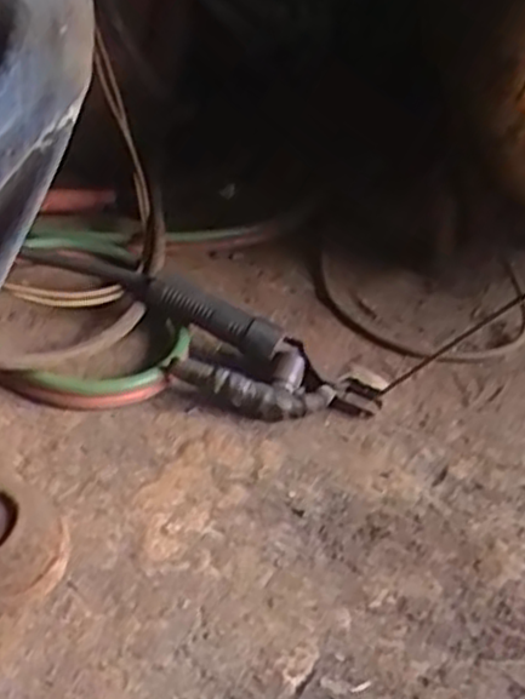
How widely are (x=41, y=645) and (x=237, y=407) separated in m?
0.241

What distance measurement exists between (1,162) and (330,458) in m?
0.397

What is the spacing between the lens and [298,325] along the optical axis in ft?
2.615

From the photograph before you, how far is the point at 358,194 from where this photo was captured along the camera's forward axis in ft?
3.354

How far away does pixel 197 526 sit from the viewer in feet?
2.036

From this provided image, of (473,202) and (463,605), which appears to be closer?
(463,605)

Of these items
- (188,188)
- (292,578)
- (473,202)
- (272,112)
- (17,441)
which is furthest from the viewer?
(272,112)

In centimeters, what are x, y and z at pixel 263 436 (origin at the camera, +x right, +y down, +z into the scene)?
(0.1, 7.0, 69.0)

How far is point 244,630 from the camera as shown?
56.1cm

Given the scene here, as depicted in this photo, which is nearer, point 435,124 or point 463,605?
point 463,605

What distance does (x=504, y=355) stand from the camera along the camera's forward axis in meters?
0.773

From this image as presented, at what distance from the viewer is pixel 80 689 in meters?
0.518

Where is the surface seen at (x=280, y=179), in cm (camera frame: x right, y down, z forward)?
(2.3, -22.0, 111.6)

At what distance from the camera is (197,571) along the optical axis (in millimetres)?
593

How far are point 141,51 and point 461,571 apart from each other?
1.857 feet

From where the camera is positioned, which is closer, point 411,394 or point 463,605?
point 463,605

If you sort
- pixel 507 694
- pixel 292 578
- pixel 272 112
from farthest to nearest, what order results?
pixel 272 112 > pixel 292 578 > pixel 507 694

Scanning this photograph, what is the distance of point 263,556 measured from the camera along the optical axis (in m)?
0.607

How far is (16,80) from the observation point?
0.324m

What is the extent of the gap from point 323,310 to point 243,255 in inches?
4.35

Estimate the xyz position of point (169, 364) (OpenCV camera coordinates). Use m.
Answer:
(-0.077, 0.012, 0.704)

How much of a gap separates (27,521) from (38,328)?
0.884 feet

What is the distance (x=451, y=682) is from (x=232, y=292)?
0.426 m
